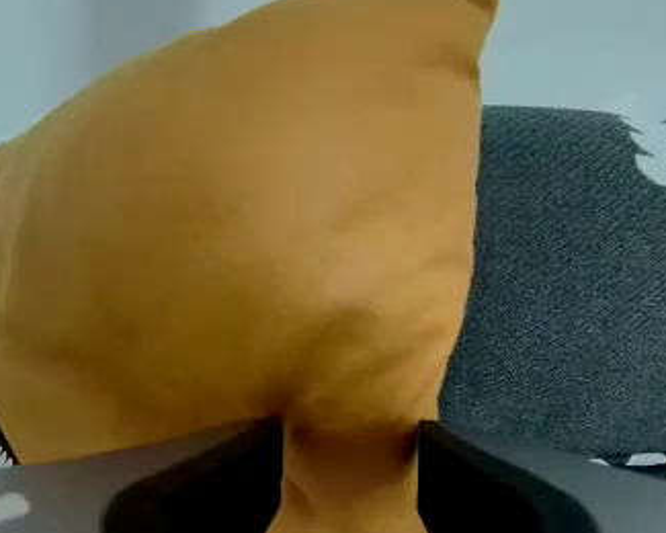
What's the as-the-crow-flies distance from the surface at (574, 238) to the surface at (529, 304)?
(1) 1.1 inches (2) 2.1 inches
2
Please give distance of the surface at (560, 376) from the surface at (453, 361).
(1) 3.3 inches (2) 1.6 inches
1
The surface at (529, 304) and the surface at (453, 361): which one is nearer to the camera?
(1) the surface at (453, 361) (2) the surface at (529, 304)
2
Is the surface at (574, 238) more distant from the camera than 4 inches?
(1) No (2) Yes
2
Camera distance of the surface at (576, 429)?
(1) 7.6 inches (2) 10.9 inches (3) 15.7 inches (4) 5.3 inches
1
